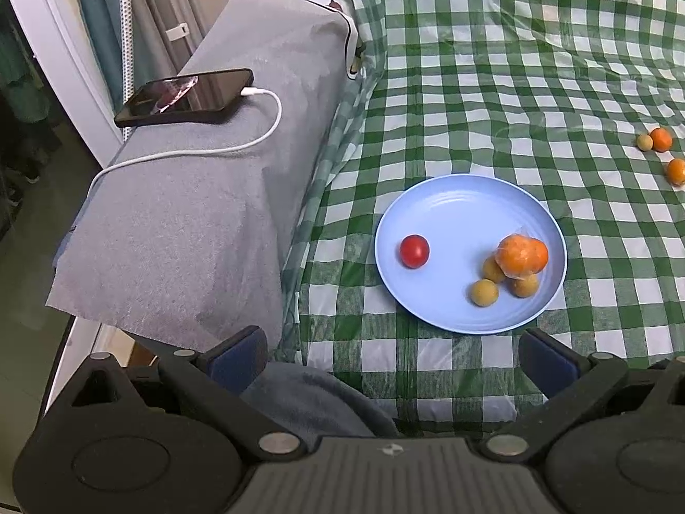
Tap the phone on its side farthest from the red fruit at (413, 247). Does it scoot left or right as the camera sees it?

right

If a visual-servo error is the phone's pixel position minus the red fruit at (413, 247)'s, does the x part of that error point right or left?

left

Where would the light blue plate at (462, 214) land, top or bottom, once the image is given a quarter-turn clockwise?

bottom

